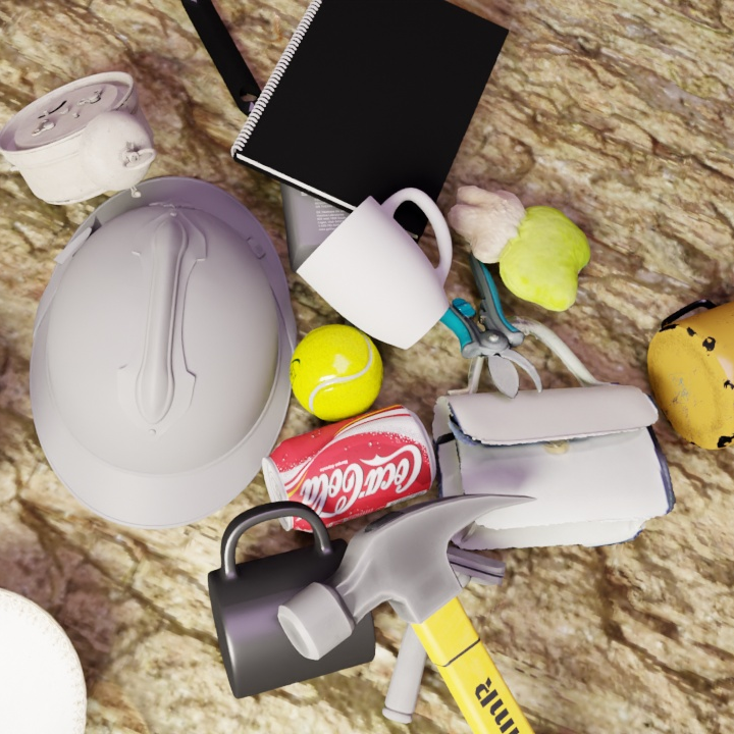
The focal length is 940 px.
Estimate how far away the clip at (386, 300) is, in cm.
68.2
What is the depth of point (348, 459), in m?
0.594
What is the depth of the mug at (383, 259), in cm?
63.8
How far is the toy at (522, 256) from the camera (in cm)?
71.6
